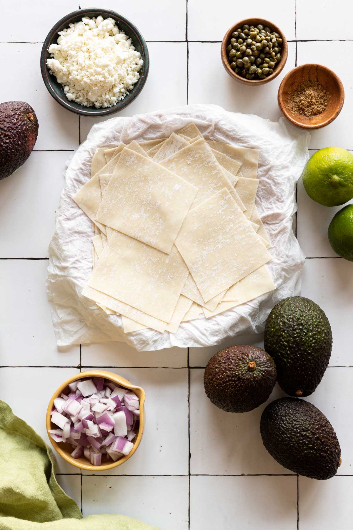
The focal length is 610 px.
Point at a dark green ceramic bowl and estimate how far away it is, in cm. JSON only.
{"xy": [59, 87], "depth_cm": 62.7}
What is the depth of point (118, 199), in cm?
62.3
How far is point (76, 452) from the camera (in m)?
0.610
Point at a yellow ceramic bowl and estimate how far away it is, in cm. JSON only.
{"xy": [68, 447], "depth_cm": 61.7}
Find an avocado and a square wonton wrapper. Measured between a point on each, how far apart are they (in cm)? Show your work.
Avocado: at (298, 344), depth ≈ 58.0 cm
Square wonton wrapper: at (219, 245), depth ≈ 62.2 cm
Gap across the image ≈ 12.0 cm
Depth gap = 62.2 − 58.0 = 4.2 cm
Distance = √(gap across the image² + depth gap²) = √(12.0² + 4.2²) = 12.7 cm
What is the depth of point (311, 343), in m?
0.579
